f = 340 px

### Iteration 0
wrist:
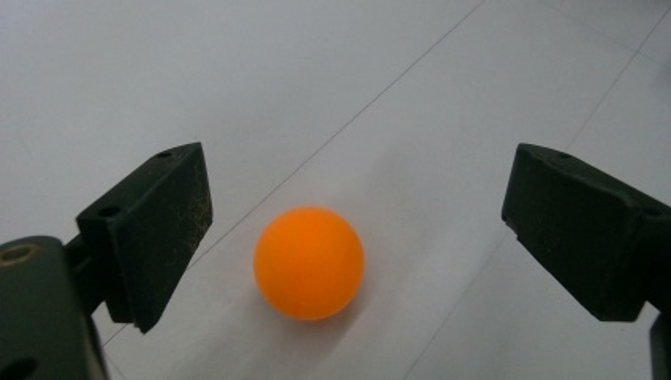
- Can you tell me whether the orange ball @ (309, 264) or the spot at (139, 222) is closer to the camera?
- the spot at (139, 222)
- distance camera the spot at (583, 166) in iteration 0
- 7.8 cm

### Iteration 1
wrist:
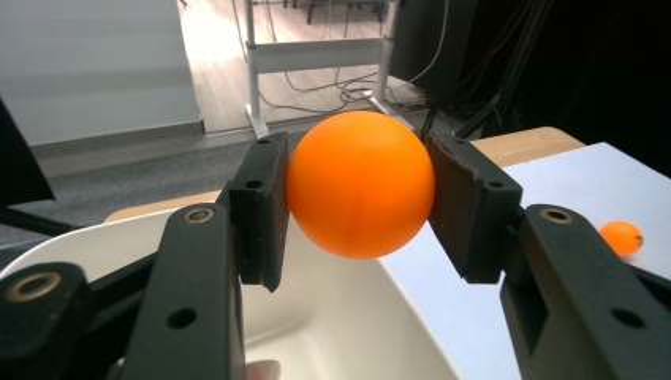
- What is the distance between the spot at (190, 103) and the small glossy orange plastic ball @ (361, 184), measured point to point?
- 175.2 cm
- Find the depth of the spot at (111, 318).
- 6.4 cm
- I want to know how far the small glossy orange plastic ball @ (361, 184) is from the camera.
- 9.4 cm

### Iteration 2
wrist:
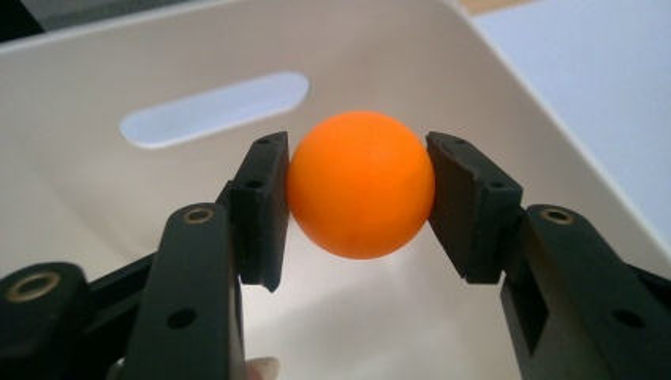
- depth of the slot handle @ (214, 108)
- 25.7 cm
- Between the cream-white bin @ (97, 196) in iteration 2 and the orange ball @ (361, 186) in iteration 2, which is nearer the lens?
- the orange ball

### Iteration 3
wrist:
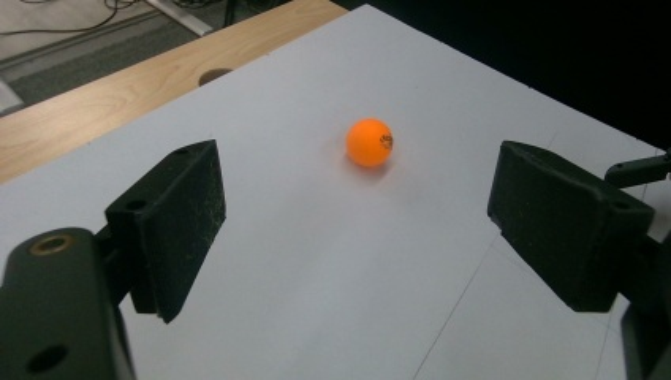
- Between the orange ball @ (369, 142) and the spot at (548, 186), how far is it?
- 19.8 cm
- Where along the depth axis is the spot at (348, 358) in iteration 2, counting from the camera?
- 19.7 cm
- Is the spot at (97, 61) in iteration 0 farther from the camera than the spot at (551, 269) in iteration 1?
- yes
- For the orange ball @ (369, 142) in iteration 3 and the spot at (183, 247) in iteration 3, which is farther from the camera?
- the orange ball @ (369, 142) in iteration 3
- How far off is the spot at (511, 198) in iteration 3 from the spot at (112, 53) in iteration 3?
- 174.6 cm
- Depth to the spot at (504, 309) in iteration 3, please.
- 23.9 cm
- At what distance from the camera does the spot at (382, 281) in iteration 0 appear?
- 14.4 cm
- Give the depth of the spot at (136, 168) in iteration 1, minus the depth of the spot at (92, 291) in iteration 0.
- 143.1 cm
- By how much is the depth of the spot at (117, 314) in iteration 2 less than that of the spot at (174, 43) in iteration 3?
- 145.3 cm
